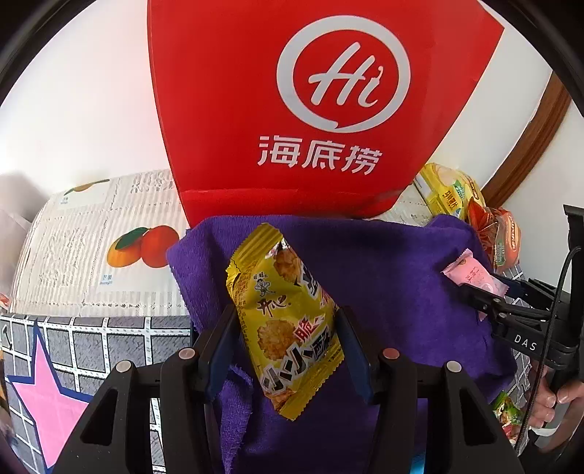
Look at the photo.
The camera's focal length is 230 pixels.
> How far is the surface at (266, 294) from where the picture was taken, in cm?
9.4 centimeters.
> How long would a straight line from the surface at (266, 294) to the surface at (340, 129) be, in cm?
11.8 centimeters.
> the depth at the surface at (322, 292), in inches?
4.2 inches.
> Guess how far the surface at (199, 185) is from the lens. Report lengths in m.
0.163 meters.
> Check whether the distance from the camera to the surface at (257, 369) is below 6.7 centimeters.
No.
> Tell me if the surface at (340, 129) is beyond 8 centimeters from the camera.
Yes.
